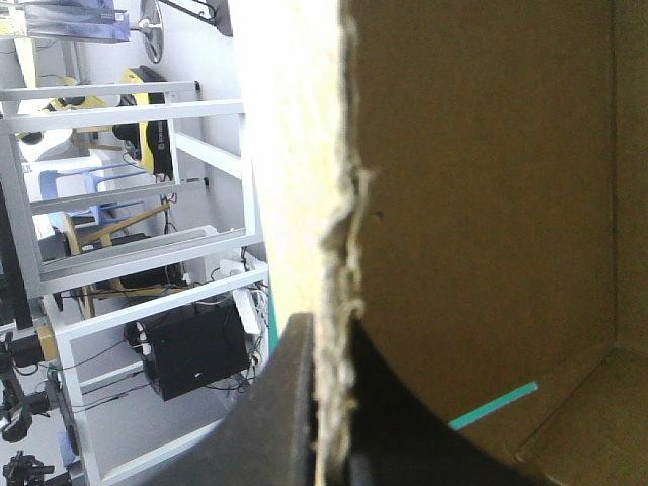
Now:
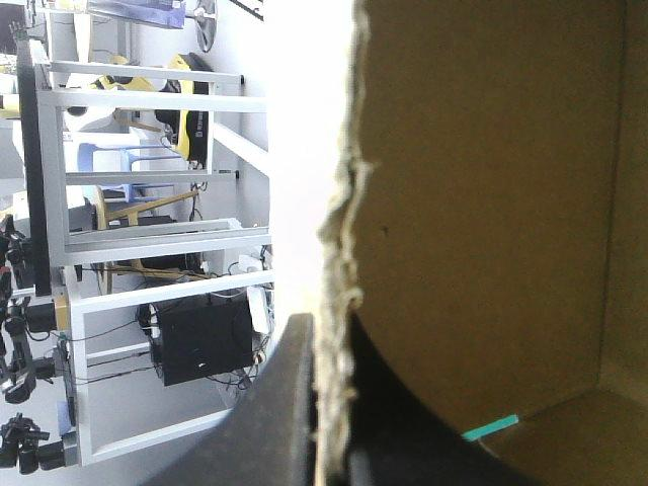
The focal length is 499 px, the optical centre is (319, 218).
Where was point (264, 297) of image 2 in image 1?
[251, 298]
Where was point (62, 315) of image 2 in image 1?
[48, 345]
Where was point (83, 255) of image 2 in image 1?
[60, 282]
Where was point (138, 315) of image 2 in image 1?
[125, 334]
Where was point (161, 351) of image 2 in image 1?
[155, 367]
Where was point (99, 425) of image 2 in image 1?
[104, 450]
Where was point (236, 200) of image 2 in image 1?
[209, 207]
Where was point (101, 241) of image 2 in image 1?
[76, 265]
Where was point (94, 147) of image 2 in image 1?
[56, 174]
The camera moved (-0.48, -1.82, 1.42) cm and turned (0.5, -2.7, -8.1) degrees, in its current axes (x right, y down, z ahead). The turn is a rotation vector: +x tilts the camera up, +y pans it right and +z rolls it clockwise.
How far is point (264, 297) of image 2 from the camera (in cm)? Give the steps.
Match in image 1: (251, 298)
Lens distortion: small
Corrected for the turn = (251, 298) rotated by (-0.5, 2.7, 8.1) degrees = (264, 293)
Shift in y = 293 - 297 = -4 px, too small to triangulate
Depth by eye ≈ 283.6 cm
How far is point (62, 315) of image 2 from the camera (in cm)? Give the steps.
Match in image 1: (48, 345)
Lens distortion: small
Corrected for the turn = (48, 345) rotated by (-0.5, 2.7, 8.1) degrees = (62, 309)
Shift in y = 309 - 315 = -6 px, too small to triangulate
Depth by eye ≈ 215.2 cm
